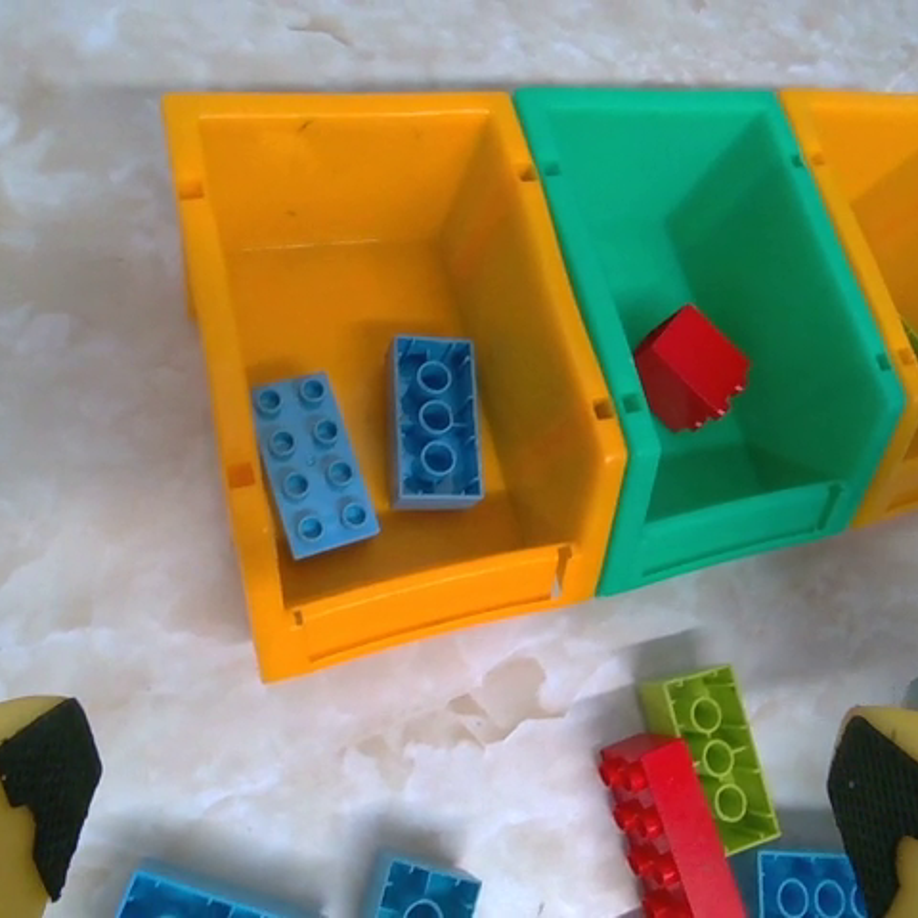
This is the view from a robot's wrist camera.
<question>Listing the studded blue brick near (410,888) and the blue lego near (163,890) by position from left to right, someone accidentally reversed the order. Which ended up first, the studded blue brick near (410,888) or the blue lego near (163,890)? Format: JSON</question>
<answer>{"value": "the studded blue brick"}</answer>
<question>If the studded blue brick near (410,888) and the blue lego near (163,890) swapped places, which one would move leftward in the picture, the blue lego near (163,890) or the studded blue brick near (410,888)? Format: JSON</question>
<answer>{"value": "the studded blue brick"}</answer>
